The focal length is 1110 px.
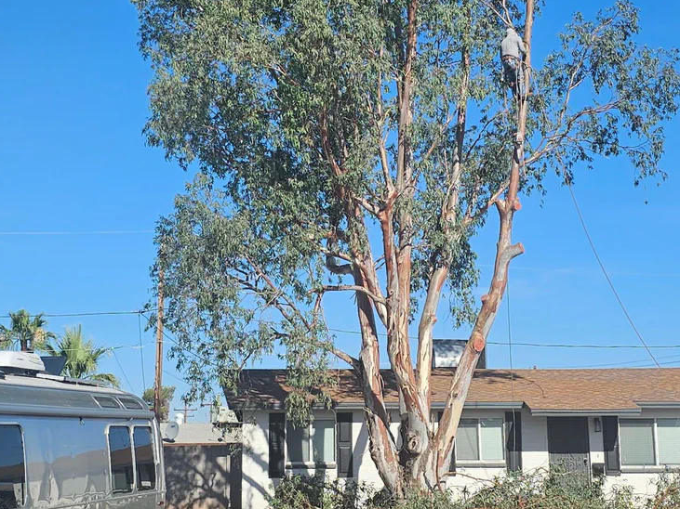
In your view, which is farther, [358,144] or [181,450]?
[181,450]

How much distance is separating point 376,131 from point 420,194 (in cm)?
218

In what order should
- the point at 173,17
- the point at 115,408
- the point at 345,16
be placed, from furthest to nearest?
the point at 173,17, the point at 345,16, the point at 115,408

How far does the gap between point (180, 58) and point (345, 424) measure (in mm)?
10578

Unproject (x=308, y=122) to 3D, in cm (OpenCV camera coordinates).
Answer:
(-65, -271, 2261)

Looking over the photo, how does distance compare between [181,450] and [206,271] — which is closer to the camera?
[206,271]

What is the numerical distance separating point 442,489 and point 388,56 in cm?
910

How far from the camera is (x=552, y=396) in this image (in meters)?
29.1

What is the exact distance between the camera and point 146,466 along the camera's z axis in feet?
47.6

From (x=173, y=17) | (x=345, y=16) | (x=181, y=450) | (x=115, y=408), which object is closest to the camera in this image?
(x=115, y=408)

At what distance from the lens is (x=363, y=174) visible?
73.4ft

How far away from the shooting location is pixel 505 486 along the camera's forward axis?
2368 cm

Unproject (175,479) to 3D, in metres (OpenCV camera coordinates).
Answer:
(-4.51, 6.17, 30.78)

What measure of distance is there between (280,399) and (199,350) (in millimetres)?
5488

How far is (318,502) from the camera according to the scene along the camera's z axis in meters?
27.3

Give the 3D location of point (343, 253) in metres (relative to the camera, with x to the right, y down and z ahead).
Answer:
(0.08, -0.04, 23.88)

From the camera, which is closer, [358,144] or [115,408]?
[115,408]

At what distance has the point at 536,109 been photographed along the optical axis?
1017 inches

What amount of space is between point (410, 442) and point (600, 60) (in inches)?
392

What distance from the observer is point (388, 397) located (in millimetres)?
28081

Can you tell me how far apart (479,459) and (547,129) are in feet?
28.7

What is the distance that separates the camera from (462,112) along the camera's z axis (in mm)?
24671

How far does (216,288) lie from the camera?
77.4ft
